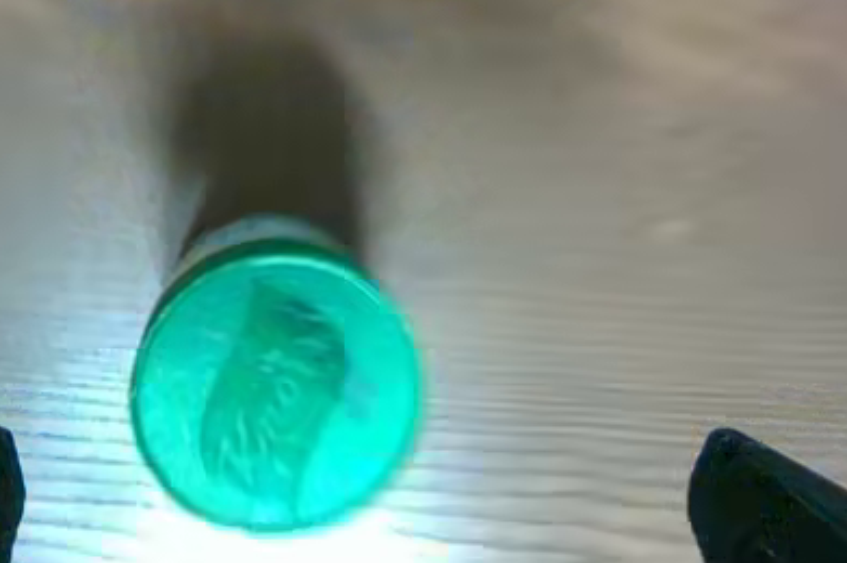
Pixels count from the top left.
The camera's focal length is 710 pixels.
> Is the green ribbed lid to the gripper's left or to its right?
Left, I think.
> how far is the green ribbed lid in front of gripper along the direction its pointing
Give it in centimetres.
Roughly 5.2 cm.
